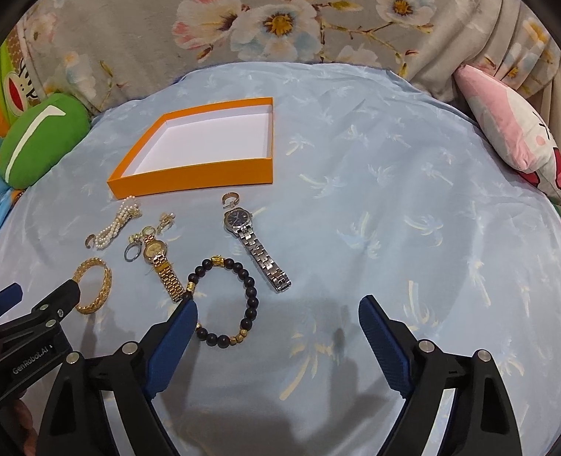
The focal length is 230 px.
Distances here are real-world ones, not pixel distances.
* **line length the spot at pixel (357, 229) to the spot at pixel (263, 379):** 14 centimetres
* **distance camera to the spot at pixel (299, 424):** 10 centimetres
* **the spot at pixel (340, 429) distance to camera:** 9 centimetres
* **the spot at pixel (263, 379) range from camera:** 12 centimetres
